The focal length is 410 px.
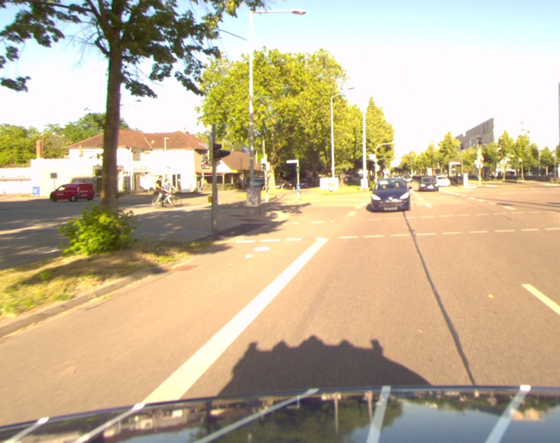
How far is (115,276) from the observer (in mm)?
8161

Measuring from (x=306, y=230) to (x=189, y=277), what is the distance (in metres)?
6.12

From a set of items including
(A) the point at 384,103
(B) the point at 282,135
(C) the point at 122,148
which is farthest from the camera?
(C) the point at 122,148

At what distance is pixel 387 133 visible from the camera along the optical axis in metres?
51.2

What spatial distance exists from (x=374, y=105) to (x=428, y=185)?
19.3m

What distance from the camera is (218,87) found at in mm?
43406

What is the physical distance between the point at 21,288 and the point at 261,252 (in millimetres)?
4426

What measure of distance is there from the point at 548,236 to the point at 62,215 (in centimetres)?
2196

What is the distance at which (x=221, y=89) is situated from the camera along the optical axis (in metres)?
42.2

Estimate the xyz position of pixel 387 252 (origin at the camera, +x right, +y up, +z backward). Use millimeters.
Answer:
(2406, -702, -8835)

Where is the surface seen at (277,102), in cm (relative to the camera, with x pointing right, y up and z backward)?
(4, 1146, -4010)

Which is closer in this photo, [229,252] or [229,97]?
[229,252]

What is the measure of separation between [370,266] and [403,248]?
202 cm

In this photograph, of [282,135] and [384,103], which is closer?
[282,135]

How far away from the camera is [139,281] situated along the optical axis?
26.0ft

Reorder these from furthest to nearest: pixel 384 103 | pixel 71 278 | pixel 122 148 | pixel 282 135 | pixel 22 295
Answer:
pixel 122 148, pixel 384 103, pixel 282 135, pixel 71 278, pixel 22 295

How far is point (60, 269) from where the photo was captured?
341 inches

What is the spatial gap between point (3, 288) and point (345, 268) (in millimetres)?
5193

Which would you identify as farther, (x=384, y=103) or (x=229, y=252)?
(x=384, y=103)

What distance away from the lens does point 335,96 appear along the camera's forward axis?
39879mm

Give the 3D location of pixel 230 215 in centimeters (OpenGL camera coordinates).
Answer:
(-202, 35, -2065)

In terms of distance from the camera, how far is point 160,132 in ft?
240

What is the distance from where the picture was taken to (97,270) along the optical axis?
27.2 feet
